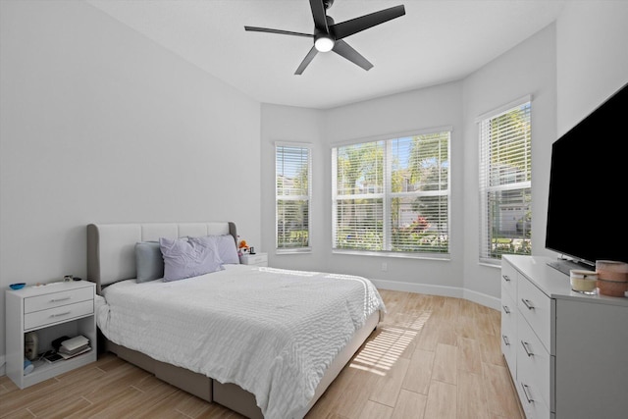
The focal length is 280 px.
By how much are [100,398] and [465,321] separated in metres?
3.27

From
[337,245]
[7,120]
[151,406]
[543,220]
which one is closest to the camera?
[151,406]

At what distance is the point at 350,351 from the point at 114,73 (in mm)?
3311

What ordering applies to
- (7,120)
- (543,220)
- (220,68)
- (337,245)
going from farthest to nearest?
(337,245), (220,68), (543,220), (7,120)

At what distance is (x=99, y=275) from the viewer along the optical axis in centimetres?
243

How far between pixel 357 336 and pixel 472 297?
7.47 feet

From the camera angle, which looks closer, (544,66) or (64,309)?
(64,309)

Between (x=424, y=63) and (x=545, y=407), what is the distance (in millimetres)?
3490

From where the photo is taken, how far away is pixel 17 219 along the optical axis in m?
2.09

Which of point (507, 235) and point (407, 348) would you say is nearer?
point (407, 348)

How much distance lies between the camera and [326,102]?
4.69 meters

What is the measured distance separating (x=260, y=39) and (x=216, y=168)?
167 centimetres

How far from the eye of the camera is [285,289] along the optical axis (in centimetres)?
226

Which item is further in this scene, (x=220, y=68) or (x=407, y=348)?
(x=220, y=68)

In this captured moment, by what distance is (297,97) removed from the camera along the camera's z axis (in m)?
4.49

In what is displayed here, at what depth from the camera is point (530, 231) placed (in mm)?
3053

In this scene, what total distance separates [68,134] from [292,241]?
126 inches

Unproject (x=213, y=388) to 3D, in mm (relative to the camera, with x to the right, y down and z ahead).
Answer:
(-616, 1093, 1735)

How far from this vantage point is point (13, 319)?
196 cm

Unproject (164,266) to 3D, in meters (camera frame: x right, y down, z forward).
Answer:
(-1.42, 0.54, 2.68)

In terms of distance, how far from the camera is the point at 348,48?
2596mm

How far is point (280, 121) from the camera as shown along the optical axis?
4.76 metres

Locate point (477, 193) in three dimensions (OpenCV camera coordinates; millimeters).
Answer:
(2132, -205, 3699)
